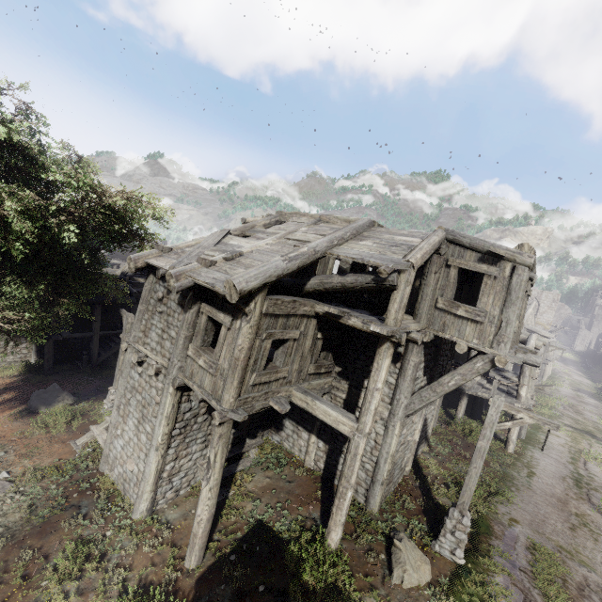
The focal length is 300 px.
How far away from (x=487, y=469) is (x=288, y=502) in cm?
911

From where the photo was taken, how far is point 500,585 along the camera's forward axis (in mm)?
7855

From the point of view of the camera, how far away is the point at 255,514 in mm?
9219

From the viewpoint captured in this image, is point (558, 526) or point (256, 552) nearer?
point (256, 552)

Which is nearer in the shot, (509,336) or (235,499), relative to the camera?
(509,336)

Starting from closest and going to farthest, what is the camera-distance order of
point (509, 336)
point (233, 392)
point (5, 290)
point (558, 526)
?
point (233, 392)
point (509, 336)
point (558, 526)
point (5, 290)

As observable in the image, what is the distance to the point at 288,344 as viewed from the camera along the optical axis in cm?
851

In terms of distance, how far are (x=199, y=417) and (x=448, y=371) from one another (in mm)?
12004

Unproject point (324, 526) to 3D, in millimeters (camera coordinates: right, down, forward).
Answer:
(693, 6771, 9047)

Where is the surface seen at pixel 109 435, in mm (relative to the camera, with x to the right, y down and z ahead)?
(-6578, 4606, 10344)

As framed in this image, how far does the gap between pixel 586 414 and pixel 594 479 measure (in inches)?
560

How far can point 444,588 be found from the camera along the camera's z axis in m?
7.60

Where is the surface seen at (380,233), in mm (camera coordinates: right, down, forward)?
(2548, -2156, 9648)

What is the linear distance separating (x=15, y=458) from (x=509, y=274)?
17499mm

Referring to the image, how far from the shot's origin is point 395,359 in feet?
31.9

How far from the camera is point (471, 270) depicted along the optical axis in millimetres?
8664

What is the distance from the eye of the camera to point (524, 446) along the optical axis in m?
15.6

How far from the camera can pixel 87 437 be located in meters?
12.0

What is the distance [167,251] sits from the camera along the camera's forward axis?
9.88 meters

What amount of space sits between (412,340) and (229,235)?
725 centimetres

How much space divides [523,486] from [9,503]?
59.0ft

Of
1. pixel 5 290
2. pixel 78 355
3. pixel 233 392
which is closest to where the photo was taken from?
pixel 233 392
